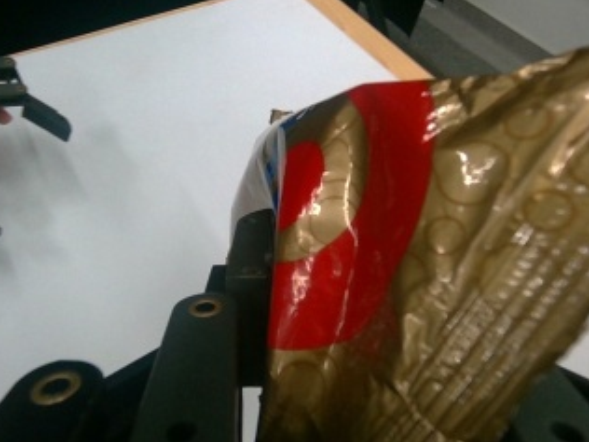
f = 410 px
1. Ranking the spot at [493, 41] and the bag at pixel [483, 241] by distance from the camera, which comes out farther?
The spot at [493, 41].
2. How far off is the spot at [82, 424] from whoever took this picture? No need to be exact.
Roughly 0.06 meters.
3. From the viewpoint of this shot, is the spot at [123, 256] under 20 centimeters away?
No.
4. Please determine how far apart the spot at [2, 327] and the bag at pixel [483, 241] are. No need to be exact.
Roughly 0.34 meters.
